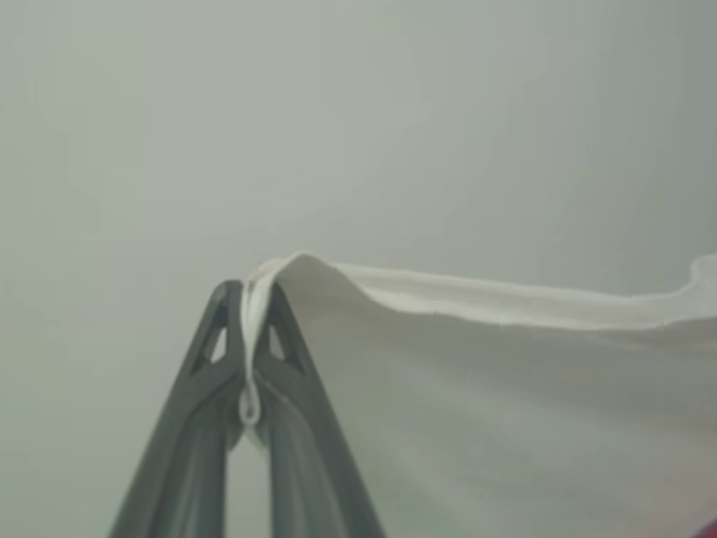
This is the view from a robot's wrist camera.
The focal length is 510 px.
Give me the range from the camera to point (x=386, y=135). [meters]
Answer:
Its depth is about 0.501 m.
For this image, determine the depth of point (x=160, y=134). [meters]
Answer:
The camera is 0.433 m from point (x=160, y=134).
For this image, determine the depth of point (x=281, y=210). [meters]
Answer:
0.483 m.
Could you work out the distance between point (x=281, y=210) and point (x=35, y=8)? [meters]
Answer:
Best guess: 0.280 m.
